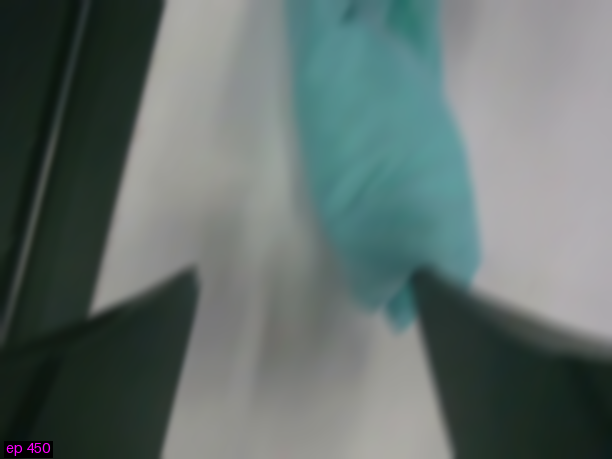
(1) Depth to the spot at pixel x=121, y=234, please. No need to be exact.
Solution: about 183 mm
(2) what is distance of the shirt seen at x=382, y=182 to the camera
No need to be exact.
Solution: about 162 mm
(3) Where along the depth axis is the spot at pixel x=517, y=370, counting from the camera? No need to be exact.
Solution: about 76 mm
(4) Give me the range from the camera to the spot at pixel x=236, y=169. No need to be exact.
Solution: about 198 mm
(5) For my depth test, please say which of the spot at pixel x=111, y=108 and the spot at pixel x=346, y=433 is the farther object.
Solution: the spot at pixel x=346, y=433
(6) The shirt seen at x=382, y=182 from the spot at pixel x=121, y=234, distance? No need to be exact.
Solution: about 128 mm
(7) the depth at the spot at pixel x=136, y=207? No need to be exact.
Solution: about 184 mm
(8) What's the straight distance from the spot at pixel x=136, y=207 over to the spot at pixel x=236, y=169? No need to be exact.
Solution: about 54 mm
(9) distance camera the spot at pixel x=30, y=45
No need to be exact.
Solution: about 168 mm
